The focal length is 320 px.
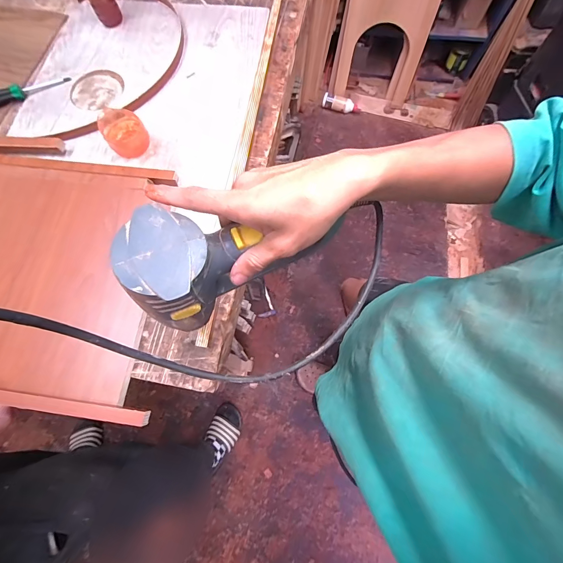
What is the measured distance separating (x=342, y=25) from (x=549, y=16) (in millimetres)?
855

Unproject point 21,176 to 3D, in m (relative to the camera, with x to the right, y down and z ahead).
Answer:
(-0.476, -0.193, 0.580)

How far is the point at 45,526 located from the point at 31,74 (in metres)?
0.88

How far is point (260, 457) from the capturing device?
3.985ft

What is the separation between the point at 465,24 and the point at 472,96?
316 mm

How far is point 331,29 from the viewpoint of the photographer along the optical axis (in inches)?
56.96

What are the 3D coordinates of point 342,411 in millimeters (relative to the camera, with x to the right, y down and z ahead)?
(85, 177, 453)

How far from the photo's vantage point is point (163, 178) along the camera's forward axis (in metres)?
0.57

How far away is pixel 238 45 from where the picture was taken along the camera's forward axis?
69.8cm

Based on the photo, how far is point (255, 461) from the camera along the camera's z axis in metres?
1.21

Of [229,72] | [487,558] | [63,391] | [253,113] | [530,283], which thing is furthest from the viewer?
[229,72]

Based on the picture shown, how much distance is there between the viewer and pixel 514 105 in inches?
58.00

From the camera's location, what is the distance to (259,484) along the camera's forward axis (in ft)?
3.88

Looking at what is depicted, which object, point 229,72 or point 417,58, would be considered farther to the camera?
point 417,58

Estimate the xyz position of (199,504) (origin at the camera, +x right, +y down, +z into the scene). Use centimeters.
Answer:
(-28.1, 75.5, 114.7)

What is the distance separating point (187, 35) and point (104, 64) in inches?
7.67

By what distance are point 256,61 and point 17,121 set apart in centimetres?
51.5

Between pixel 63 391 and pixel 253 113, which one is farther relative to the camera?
pixel 253 113

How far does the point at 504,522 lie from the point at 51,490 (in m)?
0.68

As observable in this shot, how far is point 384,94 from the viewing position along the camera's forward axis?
1642 millimetres

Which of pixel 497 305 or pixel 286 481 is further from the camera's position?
pixel 286 481

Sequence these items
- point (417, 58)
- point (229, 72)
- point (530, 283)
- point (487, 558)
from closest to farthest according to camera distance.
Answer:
1. point (487, 558)
2. point (530, 283)
3. point (229, 72)
4. point (417, 58)

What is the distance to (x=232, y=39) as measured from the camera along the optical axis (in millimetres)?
700
